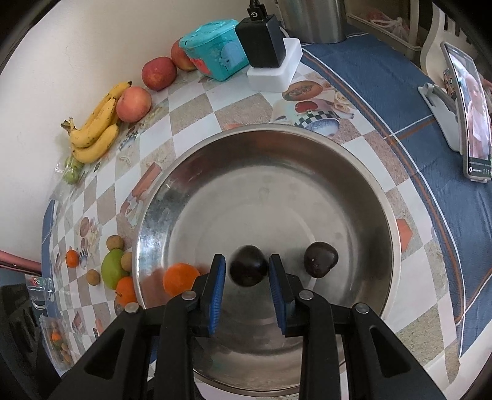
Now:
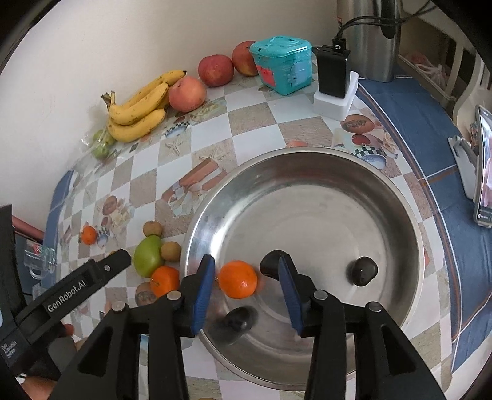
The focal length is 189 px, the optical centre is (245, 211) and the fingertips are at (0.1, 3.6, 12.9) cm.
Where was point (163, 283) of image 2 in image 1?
[124, 293]
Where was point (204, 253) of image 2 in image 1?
[152, 259]
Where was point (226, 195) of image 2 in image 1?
[163, 197]
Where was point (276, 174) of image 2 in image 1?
[209, 164]
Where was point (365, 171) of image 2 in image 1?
[307, 141]
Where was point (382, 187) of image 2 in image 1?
[331, 156]
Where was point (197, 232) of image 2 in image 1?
[142, 240]
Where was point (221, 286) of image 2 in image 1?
[167, 290]
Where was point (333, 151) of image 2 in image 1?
[267, 125]
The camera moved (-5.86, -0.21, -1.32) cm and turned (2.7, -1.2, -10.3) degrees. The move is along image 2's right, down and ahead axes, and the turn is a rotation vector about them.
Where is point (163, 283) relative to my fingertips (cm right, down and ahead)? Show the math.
Same point in image 1: (124, 293)
Lens distortion: too large to triangulate
Depth ~ 17.5 cm
Right of the camera ~ -8.5 cm
Down from the camera ~ 7.5 cm
Offset = (right, down, depth) - fingertips = (-8.5, 7.5, 17.5) - (0.1, 3.6, 12.9) = (-8.6, 3.9, 4.6) cm
Would closing now pinch that exact spot? no
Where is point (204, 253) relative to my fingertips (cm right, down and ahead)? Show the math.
Same point in image 1: (152, 259)
Lens distortion: too large to triangulate
Depth ~ 19.0 cm
Right of the camera = (x - centre x) * depth / focal length = (204 - 245) * 19.0 / 189 = -4.1 cm
Down from the camera = (y - centre y) * depth / focal length = (253 - 211) * 19.0 / 189 = 4.2 cm
Offset = (right, down, depth) - fingertips = (-4.1, 4.2, 19.0) - (0.1, 3.6, 12.9) = (-4.2, 0.6, 6.1) cm
Would closing now pinch that exact spot? no
